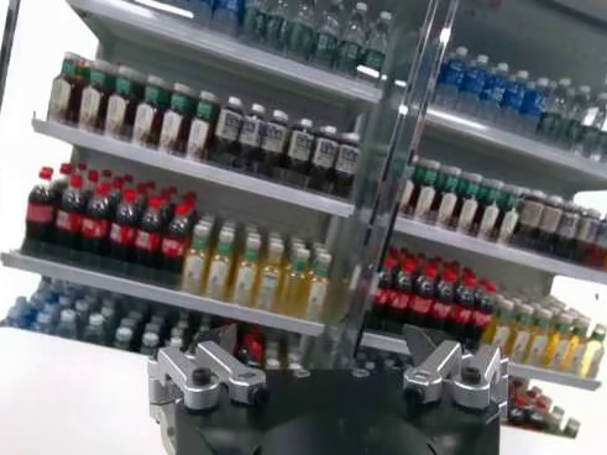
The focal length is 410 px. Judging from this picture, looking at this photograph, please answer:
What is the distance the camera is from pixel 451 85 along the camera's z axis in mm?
1262

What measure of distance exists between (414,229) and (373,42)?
56.4 centimetres

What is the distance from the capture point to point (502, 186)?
4.234 feet

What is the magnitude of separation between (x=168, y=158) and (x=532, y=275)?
1484 millimetres

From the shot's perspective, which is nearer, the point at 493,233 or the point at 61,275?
the point at 61,275

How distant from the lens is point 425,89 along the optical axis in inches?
41.24

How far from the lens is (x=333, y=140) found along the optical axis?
1189 millimetres

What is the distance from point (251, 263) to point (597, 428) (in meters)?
2.04

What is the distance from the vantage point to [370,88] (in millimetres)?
1152

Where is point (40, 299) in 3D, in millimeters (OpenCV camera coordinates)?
(-779, 213, 1185)

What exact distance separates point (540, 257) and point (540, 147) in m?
0.34

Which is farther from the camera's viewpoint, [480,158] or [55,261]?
[480,158]

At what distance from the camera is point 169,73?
1.35 m

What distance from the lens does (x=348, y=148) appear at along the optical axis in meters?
1.19

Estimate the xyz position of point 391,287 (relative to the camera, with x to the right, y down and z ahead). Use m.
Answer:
(0.265, 0.181, 1.228)

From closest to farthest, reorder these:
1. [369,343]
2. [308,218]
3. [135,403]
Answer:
[135,403] < [369,343] < [308,218]

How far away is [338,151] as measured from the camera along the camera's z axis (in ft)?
3.93

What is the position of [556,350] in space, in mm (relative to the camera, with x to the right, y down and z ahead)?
(830, 402, 1318)

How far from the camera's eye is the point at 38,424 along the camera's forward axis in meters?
0.43

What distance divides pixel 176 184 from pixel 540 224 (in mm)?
1211

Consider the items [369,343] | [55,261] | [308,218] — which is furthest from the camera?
[308,218]

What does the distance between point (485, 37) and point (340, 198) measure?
831 millimetres
